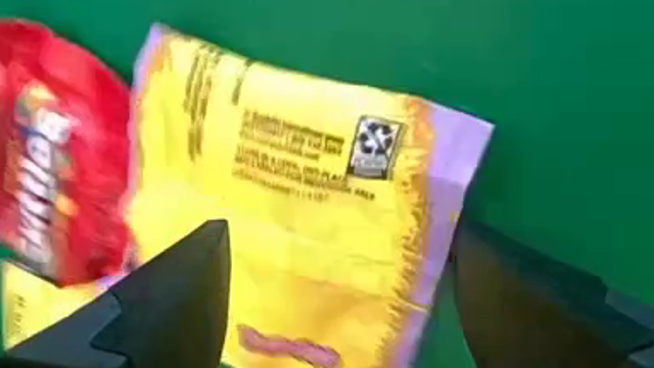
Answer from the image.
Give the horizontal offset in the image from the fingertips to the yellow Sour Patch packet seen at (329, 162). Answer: left: 0.4 cm
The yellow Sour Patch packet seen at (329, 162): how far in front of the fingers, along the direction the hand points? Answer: roughly 0.5 cm
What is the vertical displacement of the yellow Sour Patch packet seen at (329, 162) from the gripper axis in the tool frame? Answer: up: 1.5 cm
